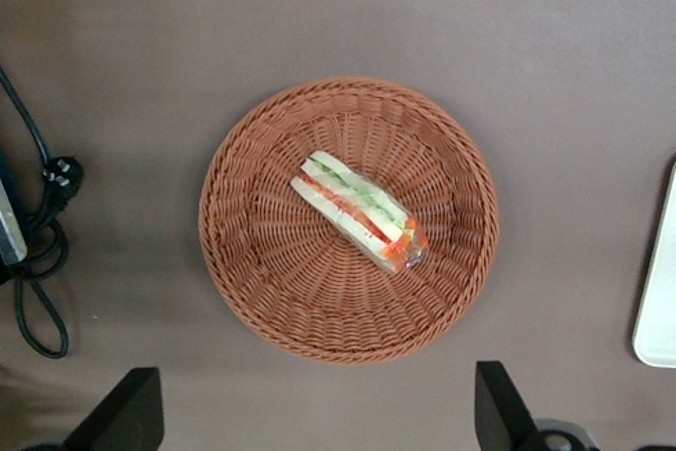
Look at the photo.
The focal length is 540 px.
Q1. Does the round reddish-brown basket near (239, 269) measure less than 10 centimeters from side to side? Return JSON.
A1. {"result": false}

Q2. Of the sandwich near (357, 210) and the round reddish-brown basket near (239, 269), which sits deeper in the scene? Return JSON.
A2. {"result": "round reddish-brown basket"}

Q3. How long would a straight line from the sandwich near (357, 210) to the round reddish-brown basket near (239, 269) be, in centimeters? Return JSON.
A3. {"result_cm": 15.9}

